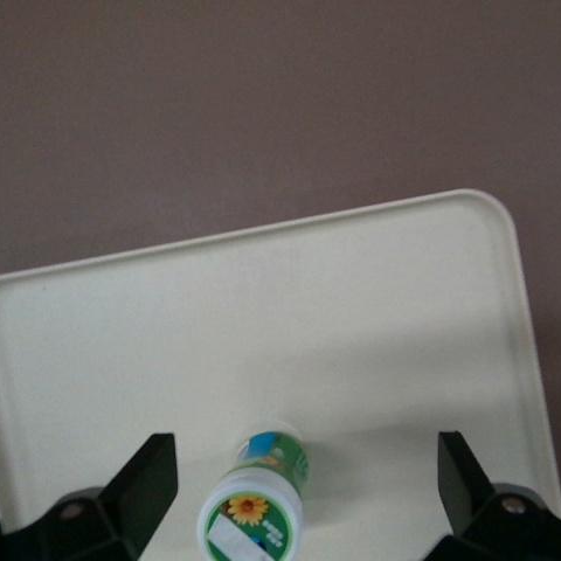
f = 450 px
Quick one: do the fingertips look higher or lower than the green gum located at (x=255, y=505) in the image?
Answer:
higher
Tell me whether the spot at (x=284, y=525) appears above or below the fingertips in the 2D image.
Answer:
below
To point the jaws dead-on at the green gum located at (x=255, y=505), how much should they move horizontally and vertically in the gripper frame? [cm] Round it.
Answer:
left: 3 and down: 8
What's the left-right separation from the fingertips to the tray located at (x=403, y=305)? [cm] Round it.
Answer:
right: 6
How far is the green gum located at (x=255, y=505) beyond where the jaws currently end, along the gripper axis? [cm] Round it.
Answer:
7
